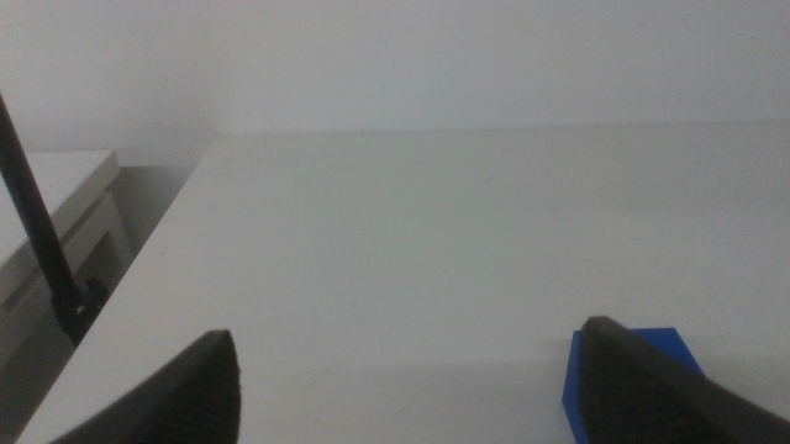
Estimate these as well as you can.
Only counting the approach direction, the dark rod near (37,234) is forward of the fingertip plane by 27.8 cm.
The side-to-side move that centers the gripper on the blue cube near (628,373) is 3.6 cm right.
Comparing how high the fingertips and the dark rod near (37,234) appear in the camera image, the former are lower.
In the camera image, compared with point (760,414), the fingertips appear higher.
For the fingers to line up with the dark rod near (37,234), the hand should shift 26.3 cm left.
